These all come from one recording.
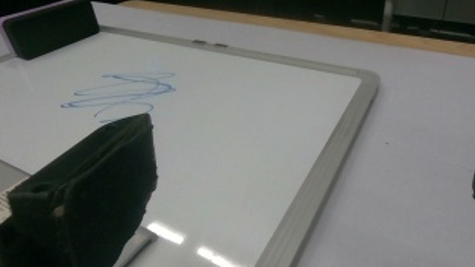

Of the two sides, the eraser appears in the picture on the left.
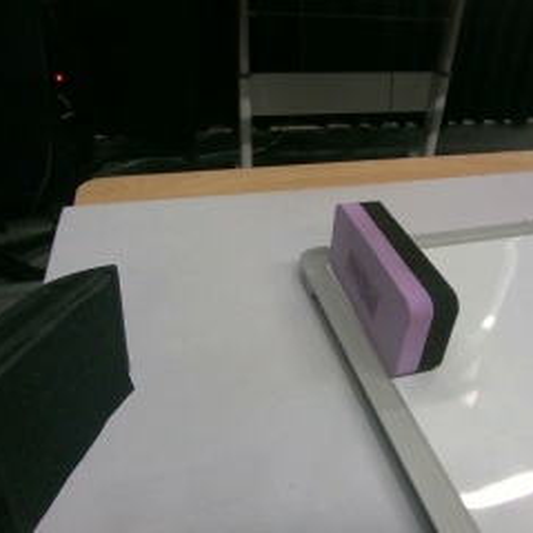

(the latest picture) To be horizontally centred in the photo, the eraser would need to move left.
